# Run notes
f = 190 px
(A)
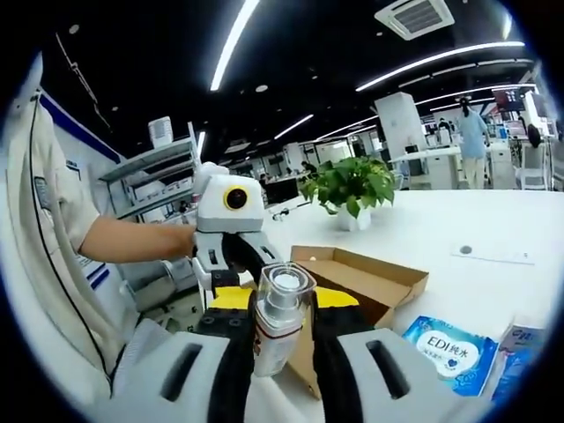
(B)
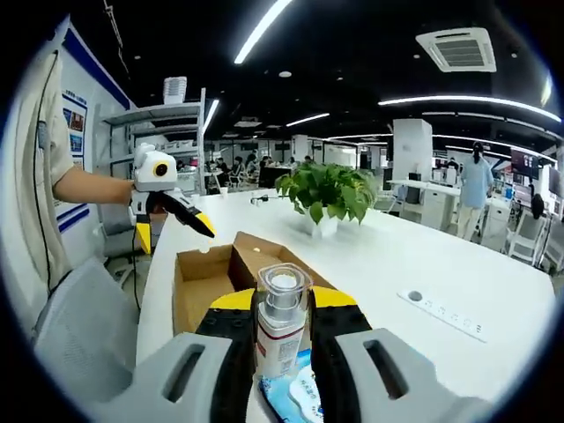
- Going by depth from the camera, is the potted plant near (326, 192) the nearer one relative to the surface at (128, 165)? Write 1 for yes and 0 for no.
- 1
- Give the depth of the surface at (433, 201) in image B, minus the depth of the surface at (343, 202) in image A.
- 1.55 m
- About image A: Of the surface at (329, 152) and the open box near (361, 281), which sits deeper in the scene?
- the surface at (329, 152)
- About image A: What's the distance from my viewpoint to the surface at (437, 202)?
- 0.63 m
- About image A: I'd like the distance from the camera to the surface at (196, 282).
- 2.12 m
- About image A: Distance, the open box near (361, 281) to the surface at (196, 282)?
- 2.37 m
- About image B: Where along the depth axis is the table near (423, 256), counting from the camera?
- 0.50 m
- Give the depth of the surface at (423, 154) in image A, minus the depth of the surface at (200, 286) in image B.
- 2.03 m
